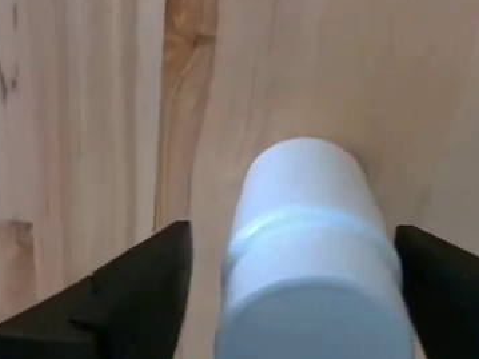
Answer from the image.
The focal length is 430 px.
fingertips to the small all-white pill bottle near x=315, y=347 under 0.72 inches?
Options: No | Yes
No
